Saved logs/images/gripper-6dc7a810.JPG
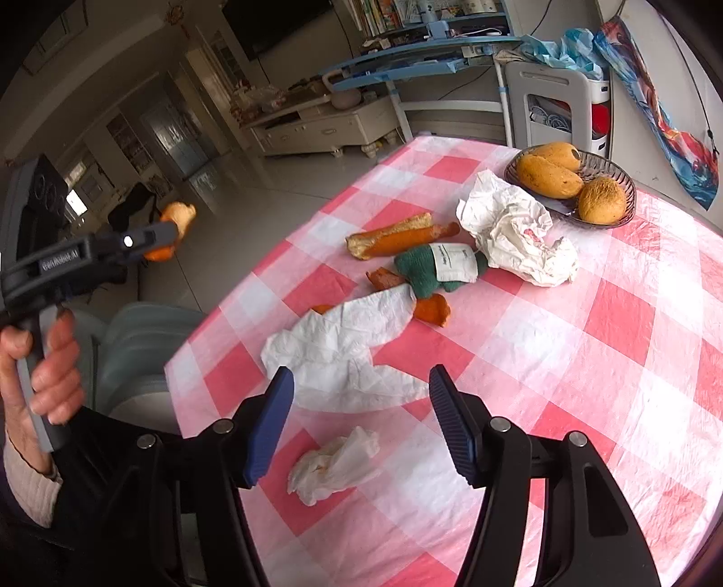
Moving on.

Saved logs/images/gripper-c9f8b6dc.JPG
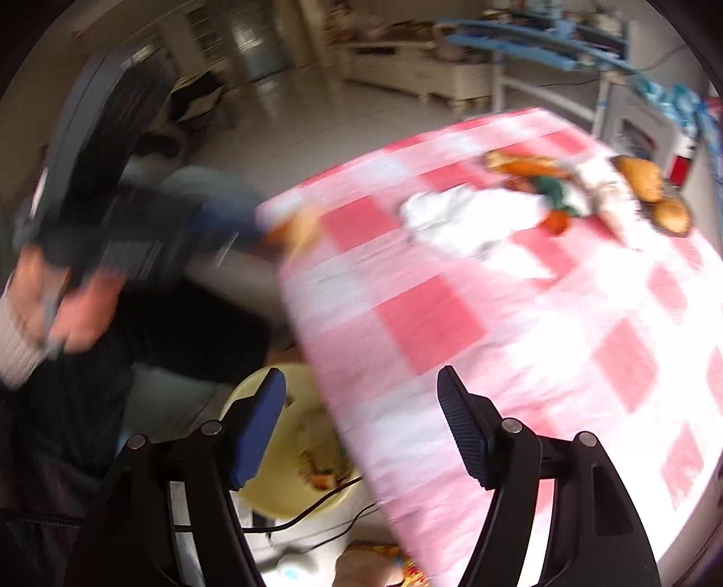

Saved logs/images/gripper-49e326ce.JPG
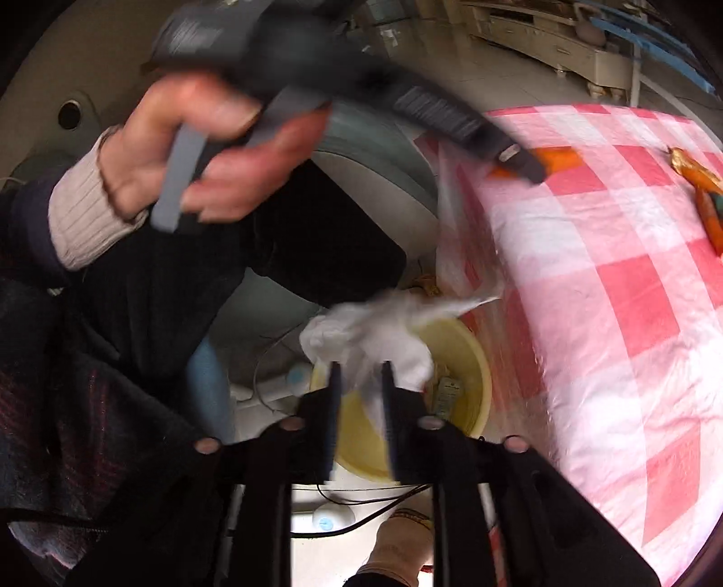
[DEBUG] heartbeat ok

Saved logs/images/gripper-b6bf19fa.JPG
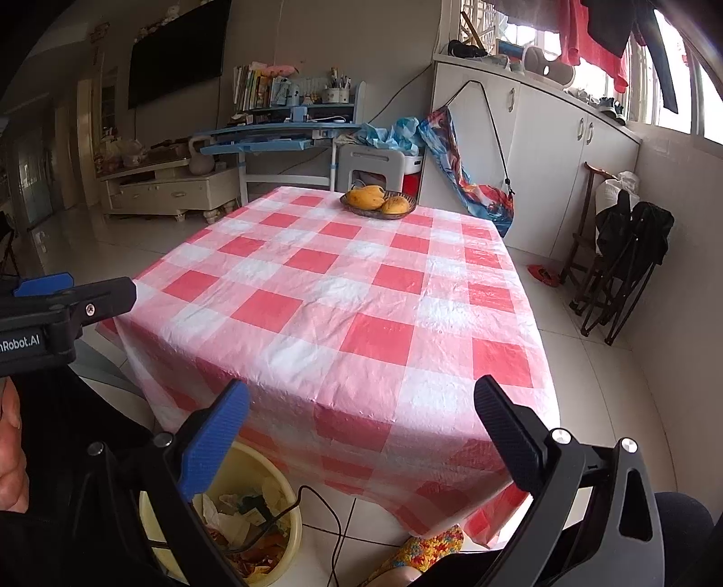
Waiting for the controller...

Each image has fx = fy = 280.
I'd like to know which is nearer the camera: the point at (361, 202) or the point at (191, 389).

the point at (191, 389)

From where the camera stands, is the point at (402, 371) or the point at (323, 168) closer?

the point at (402, 371)

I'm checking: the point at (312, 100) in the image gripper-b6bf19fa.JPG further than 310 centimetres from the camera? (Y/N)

N

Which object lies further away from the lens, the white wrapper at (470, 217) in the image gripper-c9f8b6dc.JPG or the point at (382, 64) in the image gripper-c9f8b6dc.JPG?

the point at (382, 64) in the image gripper-c9f8b6dc.JPG

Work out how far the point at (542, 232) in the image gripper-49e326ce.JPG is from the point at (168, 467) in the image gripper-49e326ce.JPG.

around 19.6 centimetres

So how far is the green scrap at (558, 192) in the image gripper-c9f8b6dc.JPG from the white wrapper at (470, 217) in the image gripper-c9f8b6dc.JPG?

around 8.4 centimetres

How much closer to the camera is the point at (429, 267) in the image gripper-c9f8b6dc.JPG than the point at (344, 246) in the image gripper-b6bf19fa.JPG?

18.8 centimetres

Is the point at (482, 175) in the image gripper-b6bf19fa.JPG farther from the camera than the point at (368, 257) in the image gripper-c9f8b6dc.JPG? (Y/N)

Y

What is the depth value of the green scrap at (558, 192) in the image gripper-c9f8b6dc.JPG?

around 17.4 centimetres

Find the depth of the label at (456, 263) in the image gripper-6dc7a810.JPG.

around 17.7 centimetres

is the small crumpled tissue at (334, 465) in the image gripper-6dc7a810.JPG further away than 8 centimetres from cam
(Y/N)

Y

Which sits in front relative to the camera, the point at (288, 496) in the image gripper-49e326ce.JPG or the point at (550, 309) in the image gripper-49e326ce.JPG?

the point at (288, 496) in the image gripper-49e326ce.JPG

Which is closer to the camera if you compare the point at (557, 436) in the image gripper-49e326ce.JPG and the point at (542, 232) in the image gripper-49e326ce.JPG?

the point at (557, 436) in the image gripper-49e326ce.JPG

